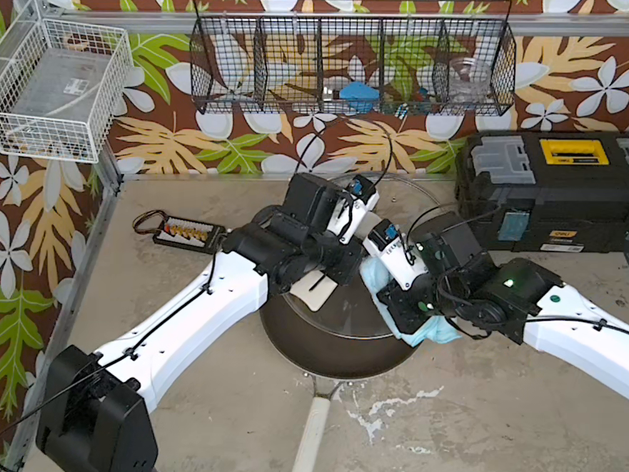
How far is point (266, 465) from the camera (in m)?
0.833
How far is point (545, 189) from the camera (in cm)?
96.3
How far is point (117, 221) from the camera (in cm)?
115.3
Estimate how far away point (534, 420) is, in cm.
88.0
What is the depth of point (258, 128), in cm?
116.7
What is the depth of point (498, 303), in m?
0.549
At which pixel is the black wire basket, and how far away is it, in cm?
(323, 55), 98.8 cm
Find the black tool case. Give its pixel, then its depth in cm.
(604, 191), 97.3 cm
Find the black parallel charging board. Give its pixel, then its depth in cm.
(176, 231), 110.9 cm
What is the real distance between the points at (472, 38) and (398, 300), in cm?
54.7
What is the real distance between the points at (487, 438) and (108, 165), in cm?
98.3
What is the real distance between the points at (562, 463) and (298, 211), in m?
0.608
